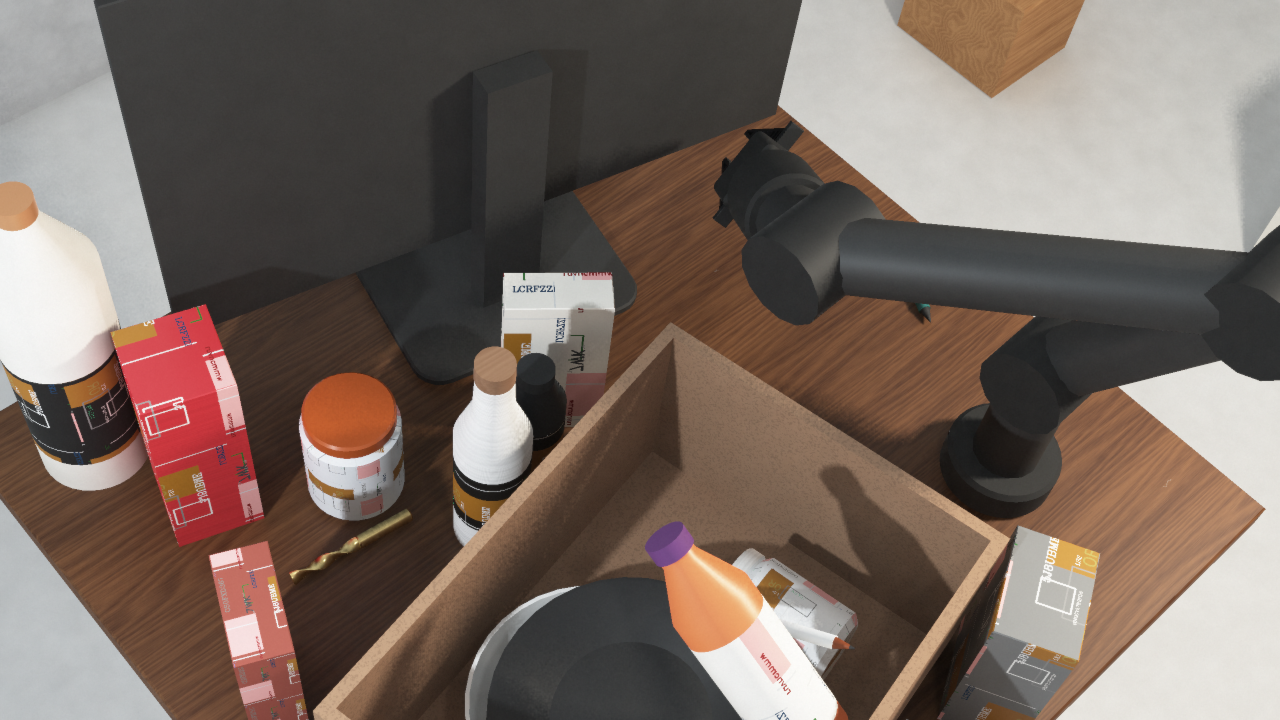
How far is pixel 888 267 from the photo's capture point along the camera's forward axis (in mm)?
1118

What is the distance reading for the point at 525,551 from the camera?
47.20 inches

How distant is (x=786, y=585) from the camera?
47.86 inches

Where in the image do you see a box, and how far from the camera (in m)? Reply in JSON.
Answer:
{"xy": [562, 329], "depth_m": 1.247}

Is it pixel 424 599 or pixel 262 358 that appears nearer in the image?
pixel 424 599

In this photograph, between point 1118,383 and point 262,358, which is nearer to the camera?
point 1118,383

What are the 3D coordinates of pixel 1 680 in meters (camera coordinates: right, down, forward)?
(-0.840, 0.422, 2.105)

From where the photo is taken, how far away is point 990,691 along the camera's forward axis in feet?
3.881

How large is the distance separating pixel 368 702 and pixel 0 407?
4.841ft

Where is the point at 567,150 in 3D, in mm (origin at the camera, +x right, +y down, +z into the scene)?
(-61, -177, 1349)

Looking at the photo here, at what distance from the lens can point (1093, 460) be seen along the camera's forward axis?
139.7 centimetres

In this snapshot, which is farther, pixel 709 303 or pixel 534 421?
pixel 709 303

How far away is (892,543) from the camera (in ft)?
4.019

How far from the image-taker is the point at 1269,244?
1038 mm

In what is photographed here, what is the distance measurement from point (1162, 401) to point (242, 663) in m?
1.852

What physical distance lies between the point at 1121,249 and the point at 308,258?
0.624 m

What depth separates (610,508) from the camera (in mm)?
1322

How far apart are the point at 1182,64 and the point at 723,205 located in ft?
6.392
